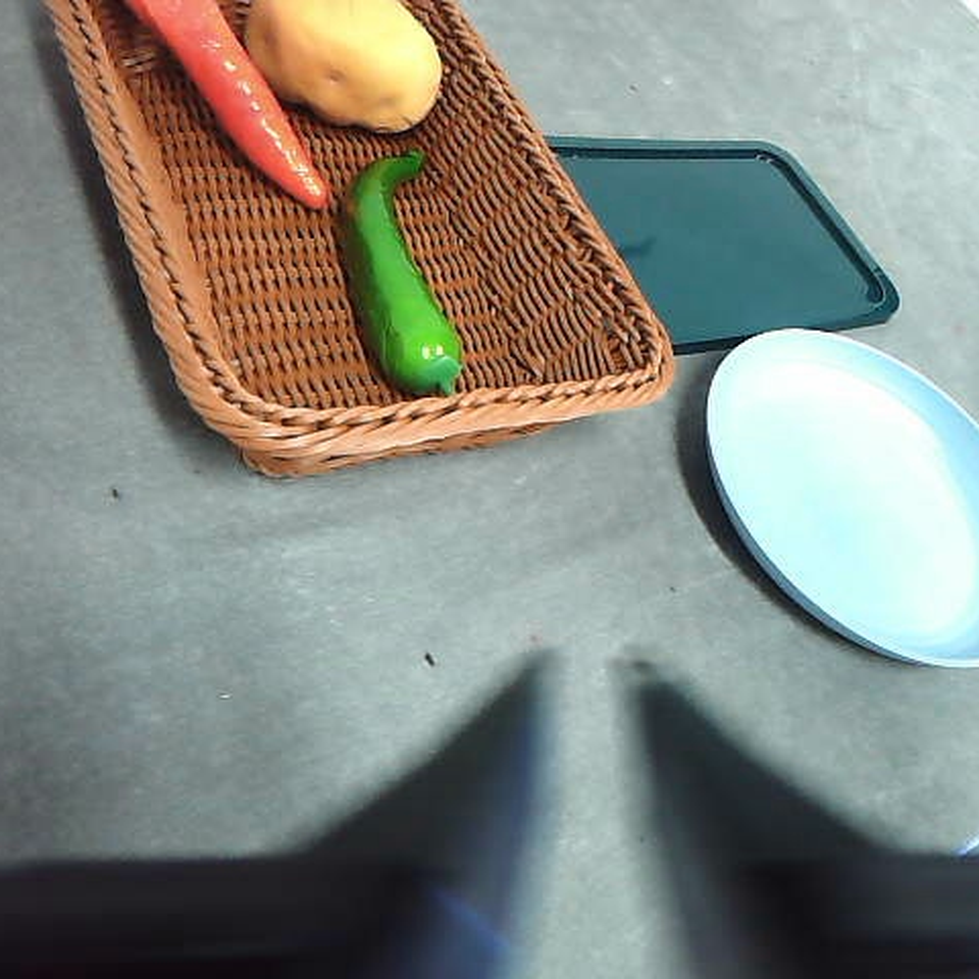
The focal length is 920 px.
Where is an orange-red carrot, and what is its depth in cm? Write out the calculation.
Pixel: (233, 84)
Endpoints: (214, 111), (263, 73)
Size in pixels = √((263 - 214)² + (111 - 73)²) = 62 px
True size ≈ 2.6 cm
Depth = focal length × true size / size in pixels = 920 × 2.6 / 62 = 38.6 cm
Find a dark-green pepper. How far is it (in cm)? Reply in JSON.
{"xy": [398, 278], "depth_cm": 37.1}
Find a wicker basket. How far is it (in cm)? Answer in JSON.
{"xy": [596, 266], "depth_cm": 40.6}
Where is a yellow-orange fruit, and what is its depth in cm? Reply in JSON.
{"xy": [347, 60], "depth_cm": 41.7}
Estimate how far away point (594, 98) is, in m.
0.592
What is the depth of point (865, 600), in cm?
43.7
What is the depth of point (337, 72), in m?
0.419
